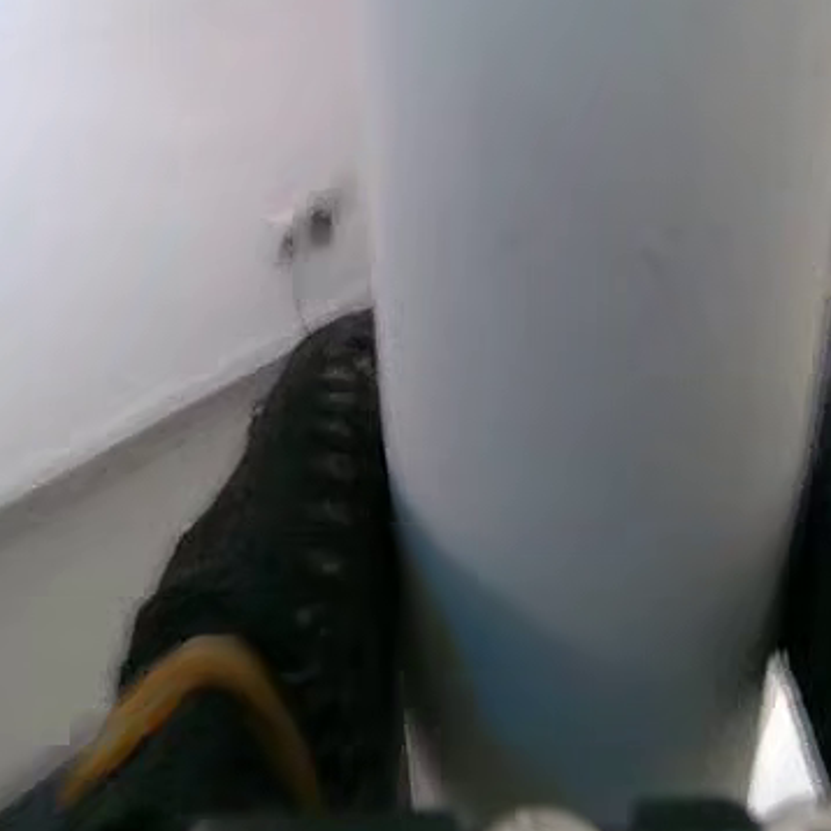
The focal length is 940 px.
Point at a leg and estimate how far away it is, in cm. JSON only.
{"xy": [597, 198], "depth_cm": 5.5}
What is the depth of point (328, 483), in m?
0.07
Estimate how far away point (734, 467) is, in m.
0.06
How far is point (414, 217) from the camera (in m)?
0.06
